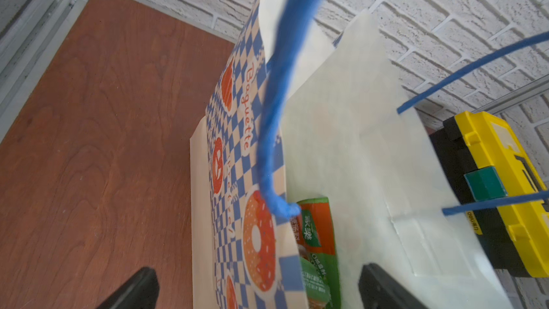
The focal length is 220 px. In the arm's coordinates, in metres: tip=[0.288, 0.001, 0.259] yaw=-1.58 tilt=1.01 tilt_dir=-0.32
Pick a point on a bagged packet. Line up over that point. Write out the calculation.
Bagged packet: at (320, 251)
Going straight down, the gripper lands at: (261, 272)
Error right in the picture ~ 0.147 m
Error up in the picture ~ 0.017 m
Picture right, in the arm's axes = (cos(yaw), sin(yaw)) = (cos(-1.58), sin(-1.58)) = (-0.009, -1.000)
Picture up, in the arm's axes = (-sin(yaw), cos(yaw)) = (1.000, -0.009)
Move = error right * picture right + error up * picture up = 0.147 * (-0.009, -1.000) + 0.017 * (1.000, -0.009) = (0.016, -0.147) m
Goal = tip + move = (0.288, 0.001) + (0.016, -0.147) = (0.304, -0.146) m
Distance to move = sqrt(0.016**2 + (-0.147)**2) = 0.148 m
Lined up before the move (within 0.02 m)? 0.148 >= 0.02, so no
